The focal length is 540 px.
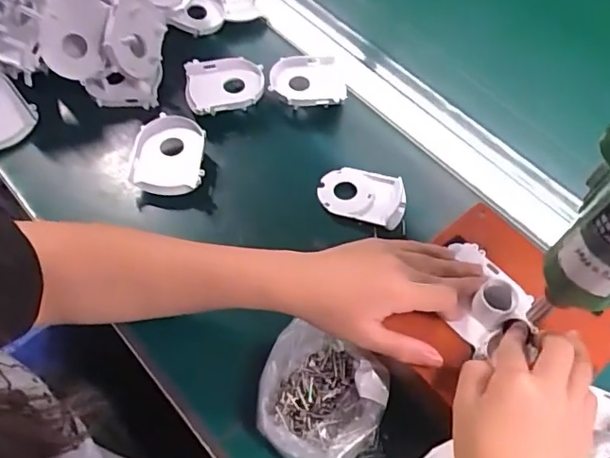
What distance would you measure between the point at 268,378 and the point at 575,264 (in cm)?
24.0

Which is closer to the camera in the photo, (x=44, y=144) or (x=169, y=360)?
(x=169, y=360)

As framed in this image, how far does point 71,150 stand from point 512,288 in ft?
1.387

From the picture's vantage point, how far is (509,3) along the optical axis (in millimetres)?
874

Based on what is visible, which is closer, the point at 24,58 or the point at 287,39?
the point at 24,58

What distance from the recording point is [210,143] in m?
0.552

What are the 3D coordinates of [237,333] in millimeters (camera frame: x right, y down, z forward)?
(-56, 86, 451)

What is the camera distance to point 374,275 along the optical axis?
0.372 m

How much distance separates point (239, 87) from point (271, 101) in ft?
0.130

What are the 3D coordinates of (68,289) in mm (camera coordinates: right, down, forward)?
(-171, 43, 393)

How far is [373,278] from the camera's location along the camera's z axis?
0.372m

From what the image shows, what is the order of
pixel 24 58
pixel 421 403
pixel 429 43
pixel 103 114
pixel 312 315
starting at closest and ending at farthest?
pixel 312 315 → pixel 421 403 → pixel 24 58 → pixel 103 114 → pixel 429 43

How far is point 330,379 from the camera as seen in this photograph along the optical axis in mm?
435

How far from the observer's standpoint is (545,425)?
0.302 meters

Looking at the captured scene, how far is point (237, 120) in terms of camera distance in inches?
22.35

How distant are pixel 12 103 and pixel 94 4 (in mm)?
126

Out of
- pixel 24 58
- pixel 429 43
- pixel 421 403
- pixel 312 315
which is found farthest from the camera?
pixel 429 43

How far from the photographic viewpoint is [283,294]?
15.13 inches

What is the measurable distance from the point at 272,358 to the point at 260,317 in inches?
1.52

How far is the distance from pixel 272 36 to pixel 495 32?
1.586 feet

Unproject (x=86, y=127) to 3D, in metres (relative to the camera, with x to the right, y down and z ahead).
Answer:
(-0.225, -0.105, 0.561)

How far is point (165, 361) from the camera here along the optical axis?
0.436m
